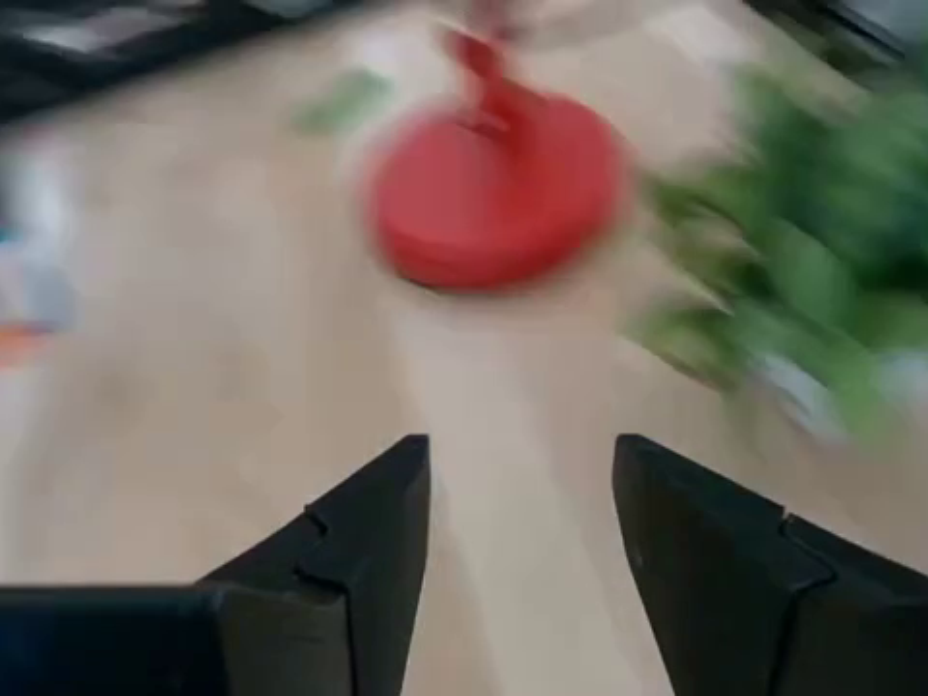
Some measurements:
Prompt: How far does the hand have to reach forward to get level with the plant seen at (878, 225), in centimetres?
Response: I'd say 4.9 cm.

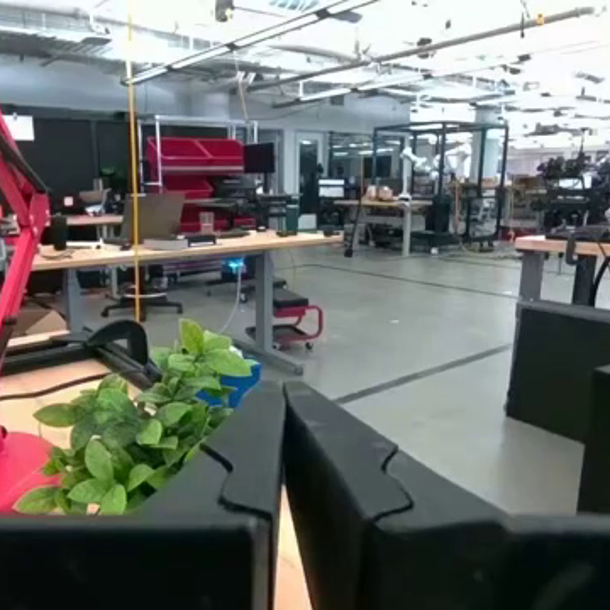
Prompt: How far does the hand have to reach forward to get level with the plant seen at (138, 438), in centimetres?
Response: I'd say 15.0 cm.

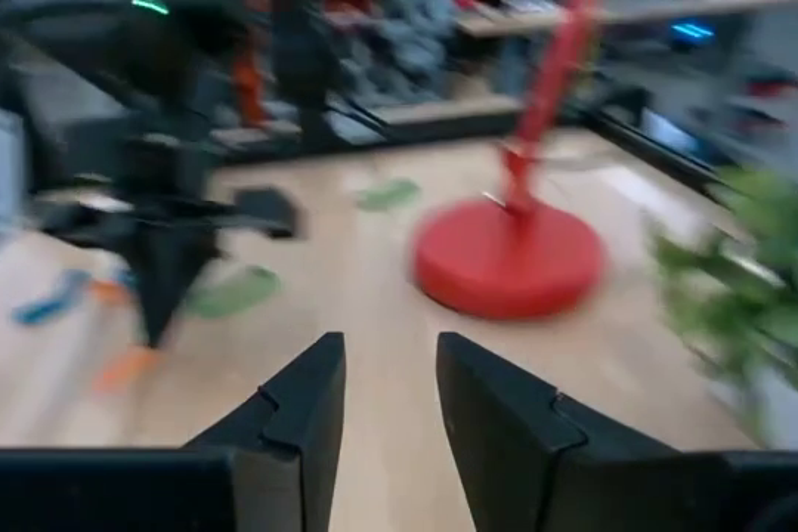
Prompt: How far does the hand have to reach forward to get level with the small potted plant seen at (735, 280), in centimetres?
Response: I'd say 9.1 cm.

